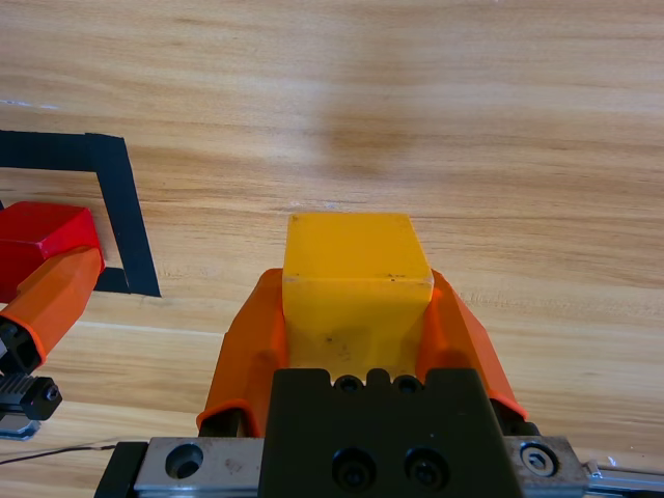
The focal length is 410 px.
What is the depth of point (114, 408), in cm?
32.8
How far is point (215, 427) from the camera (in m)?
0.086
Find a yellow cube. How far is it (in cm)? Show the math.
Pixel: (358, 280)
Endpoints: (283, 295), (431, 295)
Span in the image = 431 - 283 = 148 px
Real span ~ 4.1 cm
Distance = focal length * real span / span in the image = 410 * 4.1 / 148 = 11.4 cm
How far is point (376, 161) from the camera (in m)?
0.199
